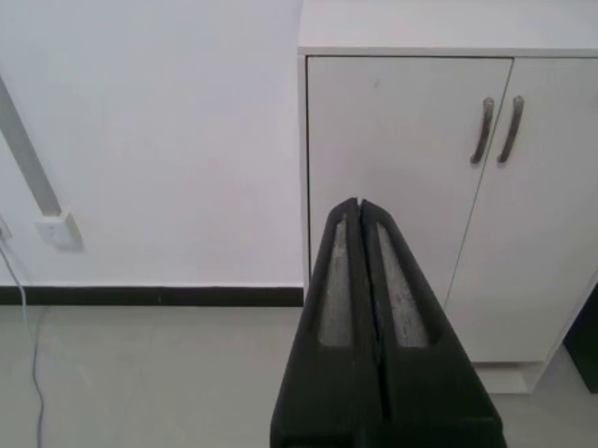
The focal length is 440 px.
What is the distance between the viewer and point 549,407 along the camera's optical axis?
3.085 ft

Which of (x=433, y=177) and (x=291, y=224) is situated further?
(x=291, y=224)

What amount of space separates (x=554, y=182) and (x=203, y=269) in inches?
31.78

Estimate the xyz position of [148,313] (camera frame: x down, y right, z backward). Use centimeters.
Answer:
(23.6, -39.5, -116.7)

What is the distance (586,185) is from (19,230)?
1.148 metres

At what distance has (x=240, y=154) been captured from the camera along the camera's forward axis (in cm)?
89.7

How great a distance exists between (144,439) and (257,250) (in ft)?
1.552

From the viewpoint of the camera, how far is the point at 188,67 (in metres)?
0.790

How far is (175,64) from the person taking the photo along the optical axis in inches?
31.00

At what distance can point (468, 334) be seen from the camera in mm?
829

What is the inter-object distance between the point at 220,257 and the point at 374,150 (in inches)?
24.24

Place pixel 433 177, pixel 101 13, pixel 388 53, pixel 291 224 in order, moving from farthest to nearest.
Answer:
1. pixel 291 224
2. pixel 101 13
3. pixel 433 177
4. pixel 388 53

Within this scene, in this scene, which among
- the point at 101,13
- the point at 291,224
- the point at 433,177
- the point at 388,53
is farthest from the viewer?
the point at 291,224

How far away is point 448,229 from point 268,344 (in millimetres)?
603

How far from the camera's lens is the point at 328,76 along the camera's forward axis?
0.505 metres

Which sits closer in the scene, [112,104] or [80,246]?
[112,104]

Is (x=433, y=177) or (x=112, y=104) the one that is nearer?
(x=433, y=177)

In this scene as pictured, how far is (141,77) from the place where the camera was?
31.62 inches

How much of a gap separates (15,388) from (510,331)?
1093mm

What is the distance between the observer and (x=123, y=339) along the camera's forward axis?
3.643 ft

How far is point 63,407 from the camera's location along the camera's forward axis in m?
0.986

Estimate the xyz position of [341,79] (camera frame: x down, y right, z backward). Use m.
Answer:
(-0.168, 0.050, -0.507)

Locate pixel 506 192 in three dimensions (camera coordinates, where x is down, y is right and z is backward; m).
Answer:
(-0.046, 0.297, -0.609)
